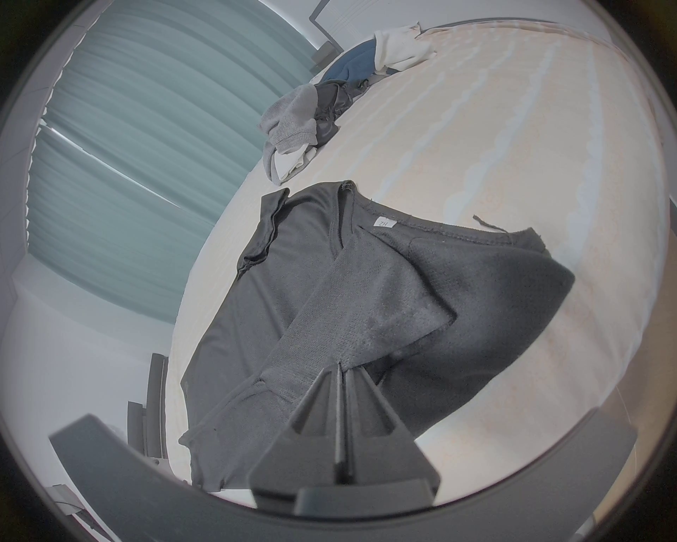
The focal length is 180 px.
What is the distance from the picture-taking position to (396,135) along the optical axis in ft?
0.615

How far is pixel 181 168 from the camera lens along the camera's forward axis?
1043 millimetres

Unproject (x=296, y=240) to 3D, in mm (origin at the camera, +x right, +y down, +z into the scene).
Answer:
(-52, -39, 225)

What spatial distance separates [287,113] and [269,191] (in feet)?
0.646

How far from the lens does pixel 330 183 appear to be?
0.718 feet

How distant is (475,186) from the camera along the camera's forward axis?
10.5 cm

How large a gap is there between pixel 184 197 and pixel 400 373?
1.845 meters

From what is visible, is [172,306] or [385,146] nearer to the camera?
[385,146]

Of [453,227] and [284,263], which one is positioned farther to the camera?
[284,263]

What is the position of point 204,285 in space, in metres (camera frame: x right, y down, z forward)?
(-0.471, 0.050, 0.559)

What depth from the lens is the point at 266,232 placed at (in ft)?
0.912

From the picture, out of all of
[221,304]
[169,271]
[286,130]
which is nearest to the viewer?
[286,130]

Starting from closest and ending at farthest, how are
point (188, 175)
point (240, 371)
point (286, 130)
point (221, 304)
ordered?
point (240, 371), point (286, 130), point (221, 304), point (188, 175)

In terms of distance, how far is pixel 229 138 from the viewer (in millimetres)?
1077

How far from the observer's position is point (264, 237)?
0.908ft

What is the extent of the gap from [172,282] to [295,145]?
2.195 m

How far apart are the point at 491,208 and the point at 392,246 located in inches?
2.83

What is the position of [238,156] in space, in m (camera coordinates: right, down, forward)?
(-0.791, -0.907, 1.195)

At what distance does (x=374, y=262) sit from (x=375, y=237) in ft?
0.068

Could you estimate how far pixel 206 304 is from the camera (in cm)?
44.5

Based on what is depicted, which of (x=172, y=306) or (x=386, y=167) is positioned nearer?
(x=386, y=167)

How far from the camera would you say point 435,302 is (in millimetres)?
92

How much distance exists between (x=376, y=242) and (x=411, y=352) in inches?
2.90
